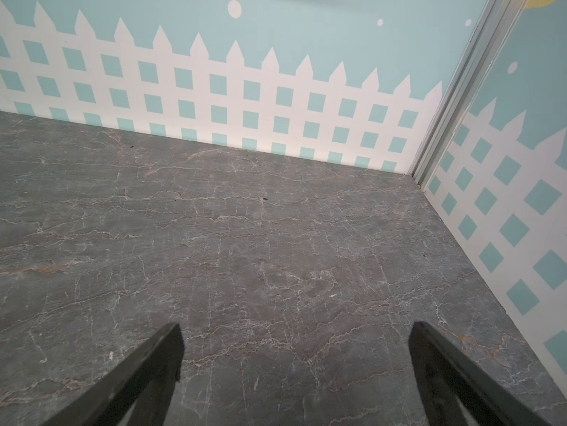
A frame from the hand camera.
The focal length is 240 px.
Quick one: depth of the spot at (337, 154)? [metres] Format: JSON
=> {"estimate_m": 0.493}
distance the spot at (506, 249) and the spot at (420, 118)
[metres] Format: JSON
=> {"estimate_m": 0.258}
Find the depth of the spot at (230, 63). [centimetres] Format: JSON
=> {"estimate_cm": 40.8}
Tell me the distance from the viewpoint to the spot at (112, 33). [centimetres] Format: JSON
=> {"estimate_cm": 39.4}
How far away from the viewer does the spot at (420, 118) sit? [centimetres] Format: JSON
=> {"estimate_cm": 43.9}
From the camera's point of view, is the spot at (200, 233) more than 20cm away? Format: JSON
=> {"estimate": true}
